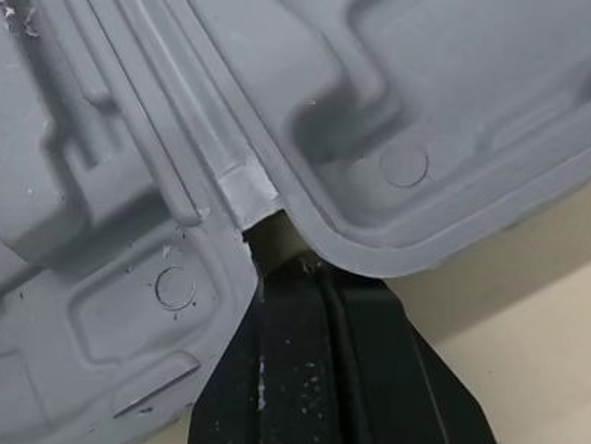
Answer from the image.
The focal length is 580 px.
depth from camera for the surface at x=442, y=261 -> 79 millimeters.
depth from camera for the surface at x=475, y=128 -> 99 millimeters.
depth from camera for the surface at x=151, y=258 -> 107 millimeters.
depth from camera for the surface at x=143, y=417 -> 91 millimeters.
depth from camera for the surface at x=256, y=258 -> 96 millimeters.
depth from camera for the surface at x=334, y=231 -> 78 millimeters.
